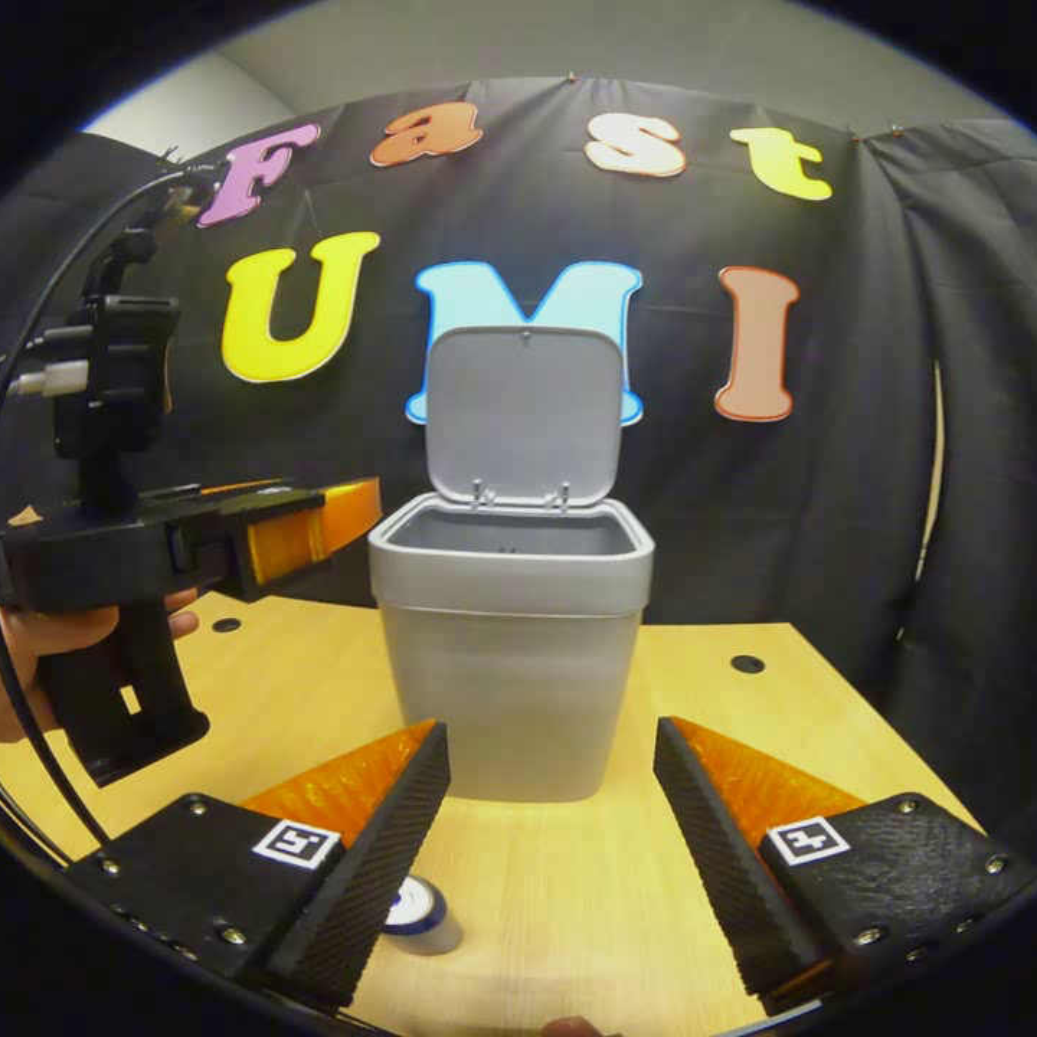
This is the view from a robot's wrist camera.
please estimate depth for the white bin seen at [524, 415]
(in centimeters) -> Around 44 cm
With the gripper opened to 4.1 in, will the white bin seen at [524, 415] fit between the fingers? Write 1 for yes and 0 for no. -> 0
